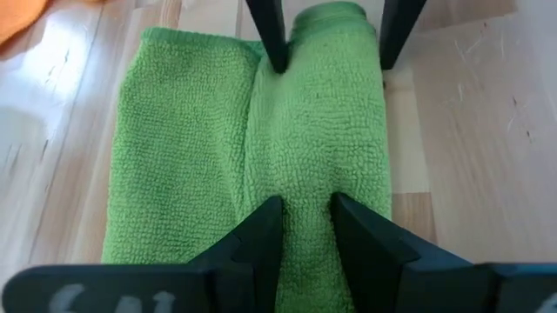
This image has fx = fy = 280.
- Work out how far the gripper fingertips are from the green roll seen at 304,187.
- roughly 1.2 cm
